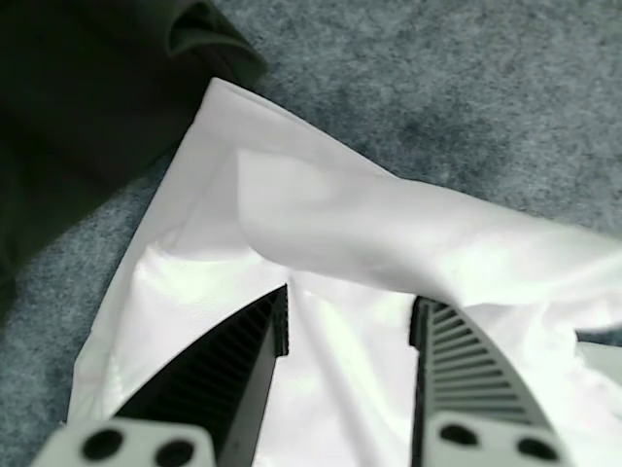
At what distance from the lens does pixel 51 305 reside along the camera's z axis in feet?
0.508

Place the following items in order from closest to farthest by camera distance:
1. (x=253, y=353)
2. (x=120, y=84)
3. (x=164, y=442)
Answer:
(x=164, y=442) → (x=253, y=353) → (x=120, y=84)

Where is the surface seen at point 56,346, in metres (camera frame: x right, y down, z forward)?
(-0.089, 0.042, 0.160)

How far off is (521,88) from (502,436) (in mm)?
110

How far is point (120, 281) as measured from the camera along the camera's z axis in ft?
0.506

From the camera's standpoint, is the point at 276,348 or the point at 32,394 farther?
the point at 32,394

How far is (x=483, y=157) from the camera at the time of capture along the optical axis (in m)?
0.146

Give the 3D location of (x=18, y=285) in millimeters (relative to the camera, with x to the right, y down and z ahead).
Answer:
(-98, 19, 153)

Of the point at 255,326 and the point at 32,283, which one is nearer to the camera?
the point at 255,326

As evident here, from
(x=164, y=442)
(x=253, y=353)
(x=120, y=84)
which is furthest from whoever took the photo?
(x=120, y=84)

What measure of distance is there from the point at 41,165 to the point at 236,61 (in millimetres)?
72

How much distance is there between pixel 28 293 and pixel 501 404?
0.493 ft

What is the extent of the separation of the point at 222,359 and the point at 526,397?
0.205ft

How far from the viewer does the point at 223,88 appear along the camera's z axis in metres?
0.138

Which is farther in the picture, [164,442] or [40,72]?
[40,72]

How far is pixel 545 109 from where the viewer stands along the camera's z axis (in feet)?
0.467

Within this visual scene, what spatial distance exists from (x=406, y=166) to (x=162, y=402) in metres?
0.103

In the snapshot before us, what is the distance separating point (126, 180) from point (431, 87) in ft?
0.336

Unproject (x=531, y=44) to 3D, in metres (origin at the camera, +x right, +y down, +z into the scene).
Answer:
(0.070, -0.057, 0.137)

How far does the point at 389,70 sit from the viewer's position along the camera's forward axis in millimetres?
137

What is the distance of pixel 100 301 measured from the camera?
0.510ft

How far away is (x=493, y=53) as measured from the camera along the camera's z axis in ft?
0.451

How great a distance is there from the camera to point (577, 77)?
0.140m
